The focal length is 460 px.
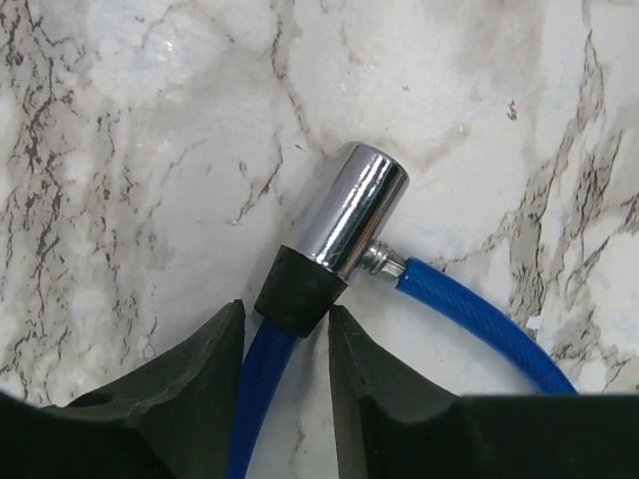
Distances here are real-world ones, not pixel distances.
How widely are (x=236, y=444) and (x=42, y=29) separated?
13.9 centimetres

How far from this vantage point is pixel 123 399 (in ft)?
0.238

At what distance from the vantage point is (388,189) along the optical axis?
14.6cm

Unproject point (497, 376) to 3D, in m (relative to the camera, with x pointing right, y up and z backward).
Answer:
(0.070, -0.054, -0.181)

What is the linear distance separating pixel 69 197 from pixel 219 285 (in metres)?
0.053

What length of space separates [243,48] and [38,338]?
0.111 metres

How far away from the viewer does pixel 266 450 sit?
15.6 centimetres

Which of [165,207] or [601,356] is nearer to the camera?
[165,207]

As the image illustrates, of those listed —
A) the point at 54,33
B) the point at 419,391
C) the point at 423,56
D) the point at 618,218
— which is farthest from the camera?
the point at 618,218

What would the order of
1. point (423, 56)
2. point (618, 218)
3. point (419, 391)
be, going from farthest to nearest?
point (618, 218)
point (423, 56)
point (419, 391)

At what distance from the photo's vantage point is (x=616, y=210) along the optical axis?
0.634ft

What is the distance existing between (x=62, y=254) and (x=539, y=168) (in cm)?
17.3

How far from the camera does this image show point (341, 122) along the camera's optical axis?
0.522ft

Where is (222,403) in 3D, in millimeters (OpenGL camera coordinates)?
(-25, -42, -116)

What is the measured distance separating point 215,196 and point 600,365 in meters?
0.173

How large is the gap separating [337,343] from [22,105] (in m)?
0.114

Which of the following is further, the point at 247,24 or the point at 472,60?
the point at 472,60

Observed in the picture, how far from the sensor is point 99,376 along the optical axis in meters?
0.141

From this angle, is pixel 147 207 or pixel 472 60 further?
pixel 472 60

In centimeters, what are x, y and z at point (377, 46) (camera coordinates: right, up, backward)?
(2.0, 6.7, -16.2)

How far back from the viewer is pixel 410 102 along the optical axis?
0.166 m

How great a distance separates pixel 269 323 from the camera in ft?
0.476

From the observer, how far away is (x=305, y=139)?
0.512 ft
